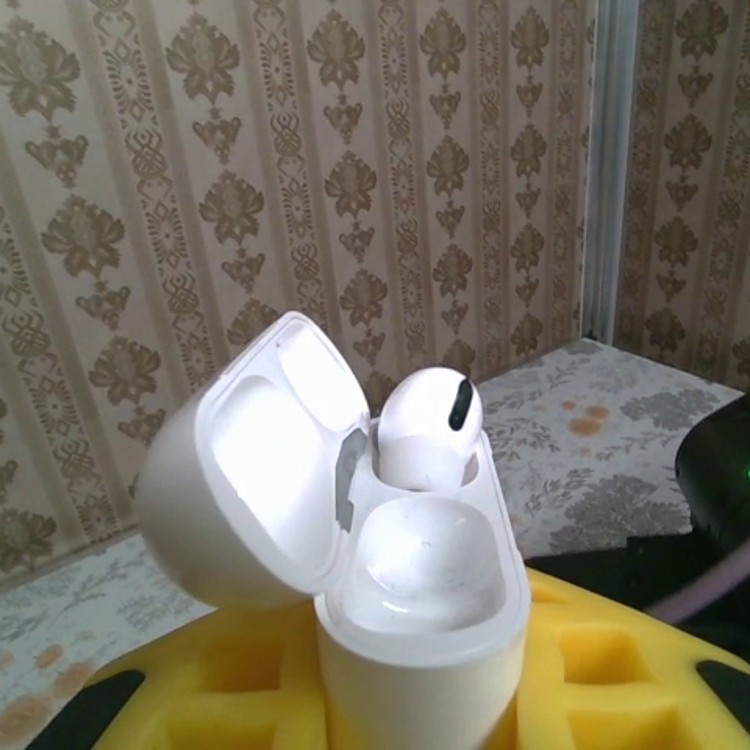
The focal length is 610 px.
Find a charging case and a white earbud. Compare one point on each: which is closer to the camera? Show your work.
Charging case: at (264, 507), depth ≈ 5.4 cm
White earbud: at (430, 417), depth ≈ 8.5 cm
Depths: 5.4 < 8.5
Answer: charging case
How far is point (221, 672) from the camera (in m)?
0.067
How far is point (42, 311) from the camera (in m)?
0.547
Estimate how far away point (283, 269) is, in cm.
67.4
